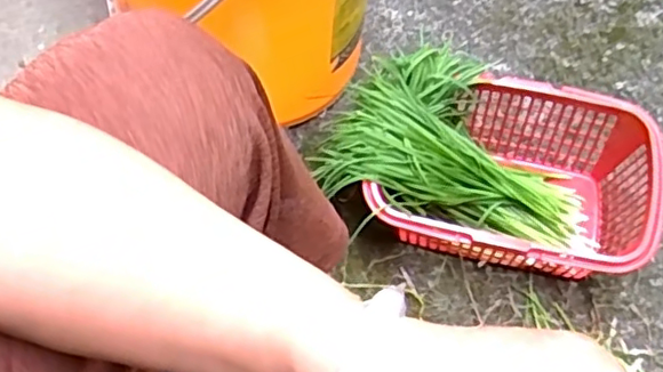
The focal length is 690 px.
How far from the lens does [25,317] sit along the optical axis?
252 millimetres

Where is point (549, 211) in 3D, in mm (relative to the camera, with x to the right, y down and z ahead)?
(227, 27, 717)

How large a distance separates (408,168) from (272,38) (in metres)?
0.188

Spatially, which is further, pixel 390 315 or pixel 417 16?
pixel 417 16

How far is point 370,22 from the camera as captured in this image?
931mm

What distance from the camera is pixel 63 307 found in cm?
24.5

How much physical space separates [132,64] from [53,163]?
0.074m

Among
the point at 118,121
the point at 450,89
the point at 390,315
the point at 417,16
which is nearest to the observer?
the point at 390,315

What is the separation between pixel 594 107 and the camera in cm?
72.0

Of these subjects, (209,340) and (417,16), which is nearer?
(209,340)

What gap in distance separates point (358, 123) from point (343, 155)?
0.040m

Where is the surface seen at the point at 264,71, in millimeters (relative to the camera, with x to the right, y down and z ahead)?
(-70, -120, 719)

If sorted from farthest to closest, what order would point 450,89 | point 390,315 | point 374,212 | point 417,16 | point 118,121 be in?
1. point 417,16
2. point 450,89
3. point 374,212
4. point 118,121
5. point 390,315

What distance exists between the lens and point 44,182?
25.5 centimetres

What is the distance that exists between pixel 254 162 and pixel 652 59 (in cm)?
69.0

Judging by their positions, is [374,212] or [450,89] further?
[450,89]

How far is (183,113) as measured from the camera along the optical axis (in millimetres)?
314

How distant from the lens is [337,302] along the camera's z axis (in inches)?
9.11

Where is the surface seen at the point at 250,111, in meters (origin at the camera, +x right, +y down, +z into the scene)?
(-0.040, -0.037, 0.341)

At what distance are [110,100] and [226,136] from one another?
0.055 metres

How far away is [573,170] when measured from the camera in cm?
80.3

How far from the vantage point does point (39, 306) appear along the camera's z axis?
246 mm

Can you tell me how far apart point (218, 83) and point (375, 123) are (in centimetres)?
39.6
